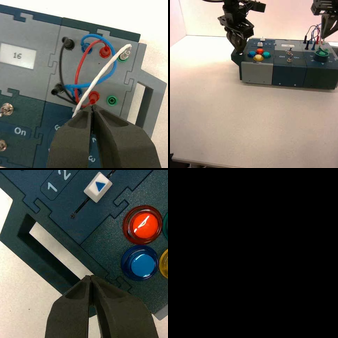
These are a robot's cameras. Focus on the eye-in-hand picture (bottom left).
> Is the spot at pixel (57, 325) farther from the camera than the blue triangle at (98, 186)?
Nope.
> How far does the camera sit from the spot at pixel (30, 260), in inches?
5.6 inches.
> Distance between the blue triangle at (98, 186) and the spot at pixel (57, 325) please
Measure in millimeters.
96 millimeters.
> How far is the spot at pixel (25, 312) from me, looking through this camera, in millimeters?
257 millimeters.
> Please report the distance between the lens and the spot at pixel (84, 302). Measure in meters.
0.085 meters.
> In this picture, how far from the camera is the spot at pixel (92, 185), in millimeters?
112 millimeters.
